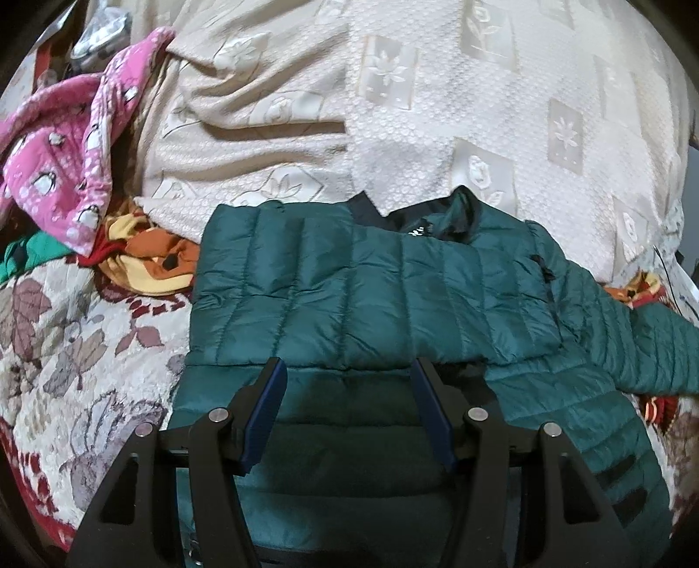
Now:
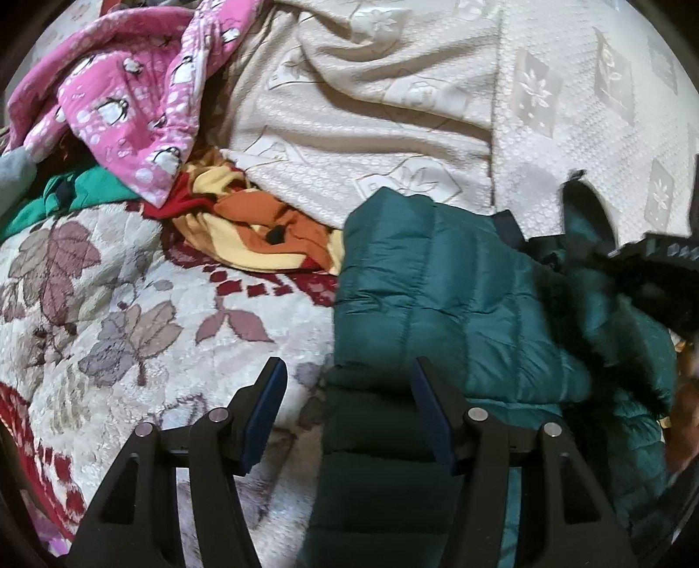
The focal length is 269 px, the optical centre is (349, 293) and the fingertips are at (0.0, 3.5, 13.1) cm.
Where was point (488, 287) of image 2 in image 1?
[314, 265]
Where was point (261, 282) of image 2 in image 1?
[163, 303]
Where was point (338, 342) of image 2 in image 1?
[190, 335]
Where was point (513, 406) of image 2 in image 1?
[352, 373]
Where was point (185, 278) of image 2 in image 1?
[113, 310]
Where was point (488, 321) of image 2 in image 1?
[313, 297]
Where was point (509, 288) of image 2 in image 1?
[344, 262]
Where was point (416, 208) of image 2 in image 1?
[241, 214]
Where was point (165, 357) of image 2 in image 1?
[95, 368]
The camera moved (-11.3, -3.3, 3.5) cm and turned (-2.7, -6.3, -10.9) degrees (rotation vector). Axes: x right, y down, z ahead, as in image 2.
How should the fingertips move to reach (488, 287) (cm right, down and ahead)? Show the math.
Same point in image 1: (314, 265)
Lens distortion: too large to triangulate
Depth by eye ≈ 20.1 cm
Right of the camera ≈ 11.4 cm
Down from the camera ≈ -0.5 cm
Offset = (right, down, depth) - fingertips = (11.4, -0.5, 20.1) - (0.0, 3.5, 13.1) = (11.4, -4.0, 7.0) cm
Would the fingertips close on that exact spot? no
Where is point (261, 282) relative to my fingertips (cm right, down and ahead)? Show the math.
Same point in image 1: (163, 303)
Lens distortion: too large to triangulate
Depth by eye ≈ 28.6 cm
Right of the camera ≈ -9.7 cm
Down from the camera ≈ -1.2 cm
Offset = (right, down, depth) - fingertips = (-9.7, -1.2, 28.6) - (0.0, 3.5, 13.1) = (-9.7, -4.7, 15.5) cm
Would the fingertips close on that exact spot? no
